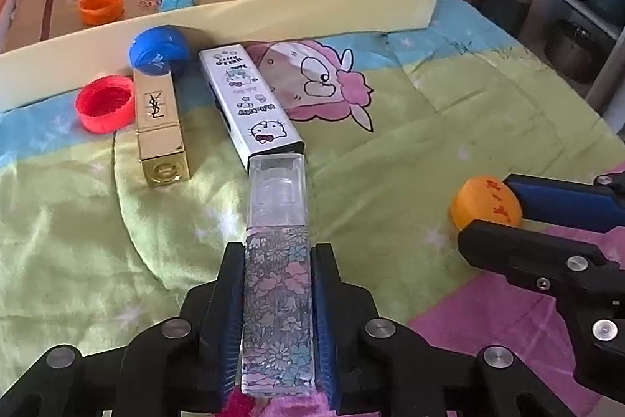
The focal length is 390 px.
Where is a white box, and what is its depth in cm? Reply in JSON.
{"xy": [252, 108], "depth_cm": 16.7}
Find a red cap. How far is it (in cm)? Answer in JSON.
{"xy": [106, 104], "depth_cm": 17.0}
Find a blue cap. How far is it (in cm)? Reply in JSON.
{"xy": [159, 48], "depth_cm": 17.2}
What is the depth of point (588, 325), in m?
0.07
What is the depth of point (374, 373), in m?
0.07
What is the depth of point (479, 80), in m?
0.22
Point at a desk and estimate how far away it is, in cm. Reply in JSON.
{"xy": [40, 226], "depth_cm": 12.9}
